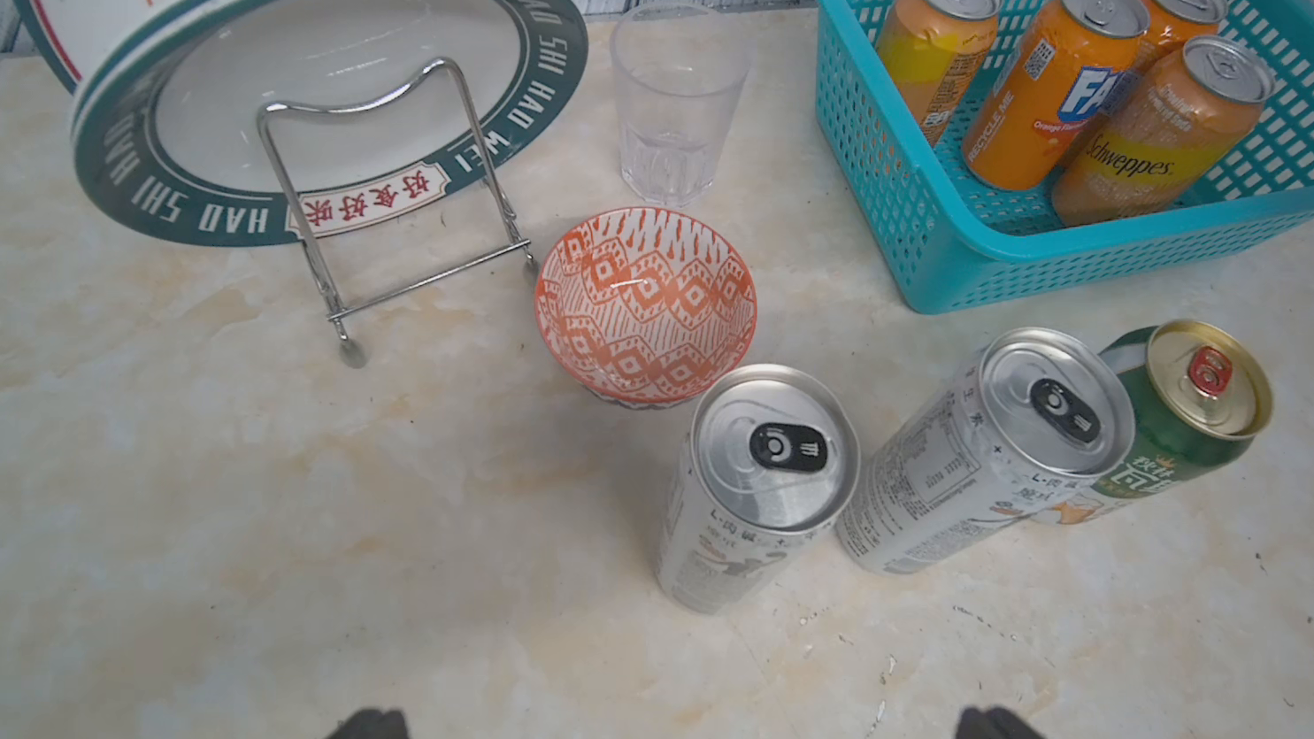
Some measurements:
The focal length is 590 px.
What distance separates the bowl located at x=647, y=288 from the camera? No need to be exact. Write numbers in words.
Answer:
three hundred fifty-five millimetres
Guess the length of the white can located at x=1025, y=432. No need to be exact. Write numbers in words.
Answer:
one hundred forty millimetres
